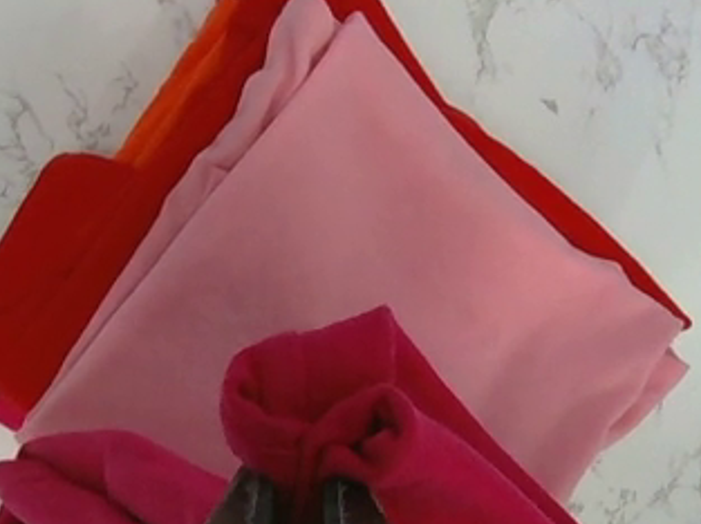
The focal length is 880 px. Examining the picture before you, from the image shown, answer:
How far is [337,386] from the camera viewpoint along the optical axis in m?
0.14

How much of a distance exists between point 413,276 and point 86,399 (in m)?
0.14

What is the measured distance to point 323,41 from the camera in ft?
1.10

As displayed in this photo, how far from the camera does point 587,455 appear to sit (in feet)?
1.23

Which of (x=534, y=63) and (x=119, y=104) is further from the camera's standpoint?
(x=534, y=63)

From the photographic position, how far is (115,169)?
14.02 inches

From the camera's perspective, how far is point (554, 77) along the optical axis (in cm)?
48.6

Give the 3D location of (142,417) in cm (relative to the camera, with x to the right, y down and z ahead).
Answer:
(-7.6, 5.7, 31.4)

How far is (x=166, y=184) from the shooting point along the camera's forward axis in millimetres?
339

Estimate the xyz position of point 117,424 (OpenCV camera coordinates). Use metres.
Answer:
(-0.085, 0.059, 0.311)

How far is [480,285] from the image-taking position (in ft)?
1.21

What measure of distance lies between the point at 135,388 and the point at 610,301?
20.5cm

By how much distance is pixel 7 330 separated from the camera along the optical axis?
327 mm

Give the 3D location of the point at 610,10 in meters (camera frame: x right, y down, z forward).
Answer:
(0.140, -0.135, 0.502)

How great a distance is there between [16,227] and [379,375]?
263mm

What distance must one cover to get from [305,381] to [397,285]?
0.22 meters

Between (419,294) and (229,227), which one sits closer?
(229,227)

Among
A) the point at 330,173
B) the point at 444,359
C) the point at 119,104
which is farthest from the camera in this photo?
the point at 119,104

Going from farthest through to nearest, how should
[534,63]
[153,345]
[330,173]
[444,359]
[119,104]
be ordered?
[534,63]
[119,104]
[444,359]
[330,173]
[153,345]

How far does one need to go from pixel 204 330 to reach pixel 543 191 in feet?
0.55

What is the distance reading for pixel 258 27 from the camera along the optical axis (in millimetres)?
349

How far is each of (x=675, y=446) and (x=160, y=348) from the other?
13.26 inches

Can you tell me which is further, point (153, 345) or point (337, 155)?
point (337, 155)
